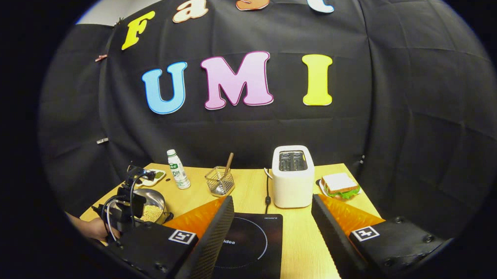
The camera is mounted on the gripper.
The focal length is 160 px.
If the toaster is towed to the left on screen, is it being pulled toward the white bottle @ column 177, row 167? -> Yes
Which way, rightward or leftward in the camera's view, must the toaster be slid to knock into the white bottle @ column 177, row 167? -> Leftward
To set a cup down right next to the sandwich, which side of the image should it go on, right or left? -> Right
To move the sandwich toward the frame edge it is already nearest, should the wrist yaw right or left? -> Left
